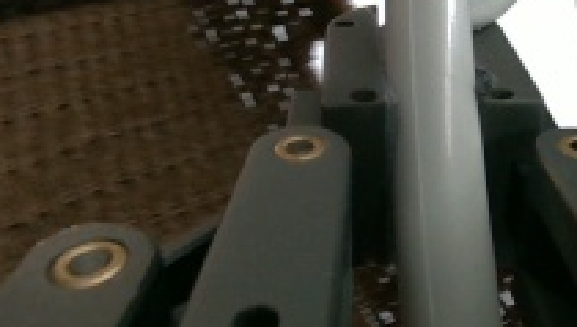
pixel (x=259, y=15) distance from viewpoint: 11.9 in.
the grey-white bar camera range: 3.2 in.
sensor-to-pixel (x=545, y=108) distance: 3.4 in.
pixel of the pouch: Not in view.
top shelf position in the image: Not in this picture.
